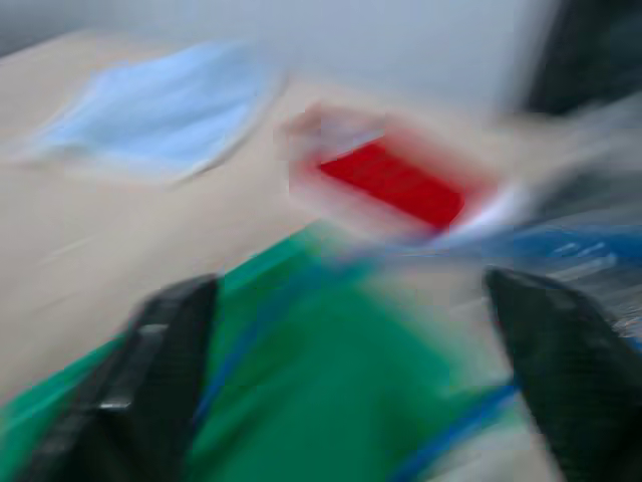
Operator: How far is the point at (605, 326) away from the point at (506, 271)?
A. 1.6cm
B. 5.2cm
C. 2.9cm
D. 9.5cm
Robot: C
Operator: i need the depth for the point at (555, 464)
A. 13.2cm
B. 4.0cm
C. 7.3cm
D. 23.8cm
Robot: C
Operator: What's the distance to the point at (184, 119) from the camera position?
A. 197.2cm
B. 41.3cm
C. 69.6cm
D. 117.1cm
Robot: B
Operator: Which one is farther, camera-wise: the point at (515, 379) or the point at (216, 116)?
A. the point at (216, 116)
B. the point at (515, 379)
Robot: A
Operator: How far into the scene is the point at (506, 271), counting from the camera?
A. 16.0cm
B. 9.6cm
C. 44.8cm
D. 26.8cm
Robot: B
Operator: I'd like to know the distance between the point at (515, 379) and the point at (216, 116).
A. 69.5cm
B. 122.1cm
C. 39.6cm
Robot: C
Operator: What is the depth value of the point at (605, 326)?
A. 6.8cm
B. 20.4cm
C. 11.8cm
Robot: A
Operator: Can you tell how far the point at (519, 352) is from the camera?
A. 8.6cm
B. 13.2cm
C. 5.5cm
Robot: A
